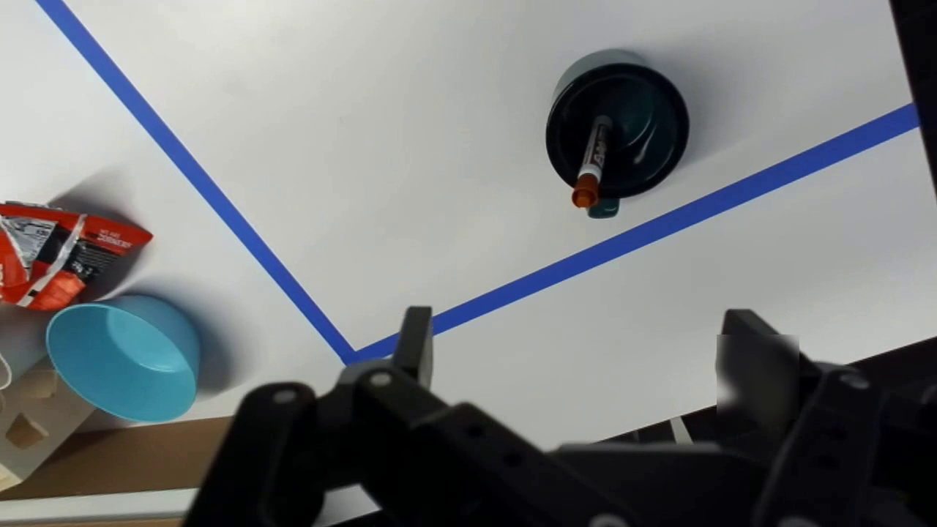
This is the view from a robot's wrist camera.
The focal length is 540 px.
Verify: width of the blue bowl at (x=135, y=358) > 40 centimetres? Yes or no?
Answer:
No.
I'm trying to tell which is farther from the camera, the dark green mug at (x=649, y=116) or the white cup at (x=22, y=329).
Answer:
white cup
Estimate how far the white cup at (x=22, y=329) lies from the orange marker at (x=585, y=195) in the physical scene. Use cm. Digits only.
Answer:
65.7
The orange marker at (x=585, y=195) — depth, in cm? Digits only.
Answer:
38.7
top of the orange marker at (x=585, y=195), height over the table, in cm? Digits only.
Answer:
13.2
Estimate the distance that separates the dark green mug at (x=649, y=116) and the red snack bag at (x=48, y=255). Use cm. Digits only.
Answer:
61.0
